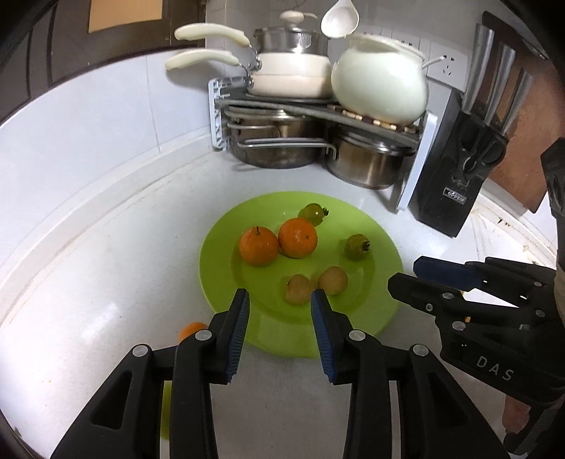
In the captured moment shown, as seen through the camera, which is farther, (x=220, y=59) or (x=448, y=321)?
(x=220, y=59)

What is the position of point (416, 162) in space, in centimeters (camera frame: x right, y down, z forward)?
(18.4, -10.4, 23.9)

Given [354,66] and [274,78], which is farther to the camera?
[274,78]

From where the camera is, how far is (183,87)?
1.031 ft

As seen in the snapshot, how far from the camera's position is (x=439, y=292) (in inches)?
3.88

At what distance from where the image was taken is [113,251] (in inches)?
9.30

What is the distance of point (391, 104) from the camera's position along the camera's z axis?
220mm

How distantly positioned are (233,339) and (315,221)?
0.210m

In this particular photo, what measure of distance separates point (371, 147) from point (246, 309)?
1.042 feet

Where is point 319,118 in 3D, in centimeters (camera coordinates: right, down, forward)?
(7.0, -21.7, 34.3)

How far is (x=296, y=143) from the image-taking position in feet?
1.064

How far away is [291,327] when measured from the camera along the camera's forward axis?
175mm

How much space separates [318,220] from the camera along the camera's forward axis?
268 millimetres

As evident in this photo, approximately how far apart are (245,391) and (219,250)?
0.471ft

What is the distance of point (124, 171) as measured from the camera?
0.298 meters

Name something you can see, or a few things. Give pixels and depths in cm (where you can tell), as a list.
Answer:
- white ceramic pot (379, 83): 20.4 cm
- small orange fruit (192, 329)
- black knife block (455, 183): 24.2 cm
- corner rack (317, 113): 27.9 cm
- lime green plate (271, 326): 17.3 cm

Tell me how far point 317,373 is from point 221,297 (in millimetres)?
108

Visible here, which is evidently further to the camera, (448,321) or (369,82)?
(369,82)
